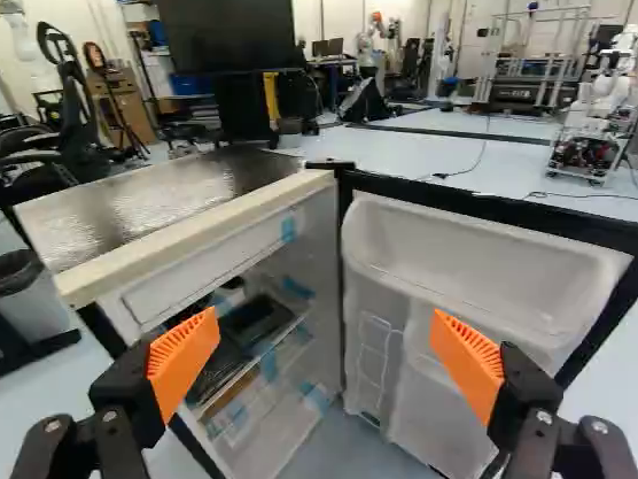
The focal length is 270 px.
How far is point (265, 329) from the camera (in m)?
0.73
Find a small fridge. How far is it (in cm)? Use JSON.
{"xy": [165, 202], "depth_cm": 43.2}
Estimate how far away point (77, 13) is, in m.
3.81
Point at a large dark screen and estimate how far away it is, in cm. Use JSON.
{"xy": [227, 25], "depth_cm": 327.3}
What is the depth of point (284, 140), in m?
4.08
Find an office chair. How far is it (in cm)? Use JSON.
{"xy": [46, 145], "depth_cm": 128.8}
